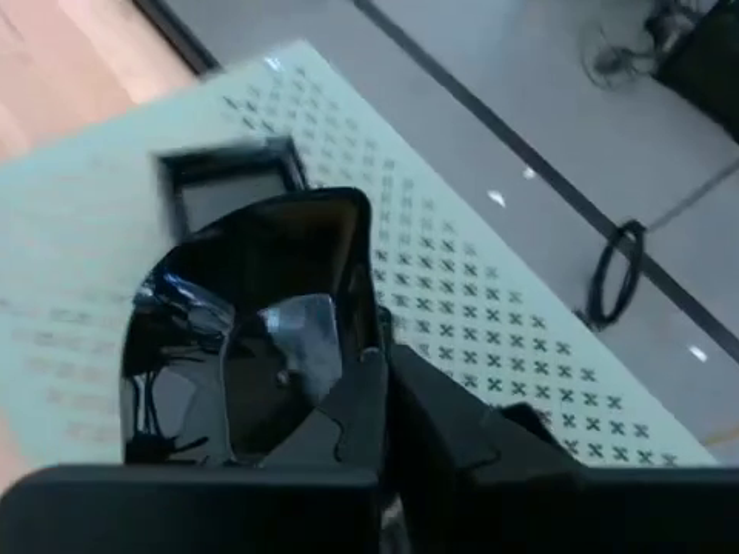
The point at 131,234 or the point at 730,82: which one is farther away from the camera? the point at 730,82
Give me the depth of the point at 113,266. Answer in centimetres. 21.6 centimeters
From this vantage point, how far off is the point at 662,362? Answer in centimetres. 143.3 centimeters
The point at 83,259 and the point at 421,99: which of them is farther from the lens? the point at 421,99
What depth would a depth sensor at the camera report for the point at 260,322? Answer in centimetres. 14.9 centimeters
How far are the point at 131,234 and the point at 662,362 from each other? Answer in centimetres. 153.7 centimeters
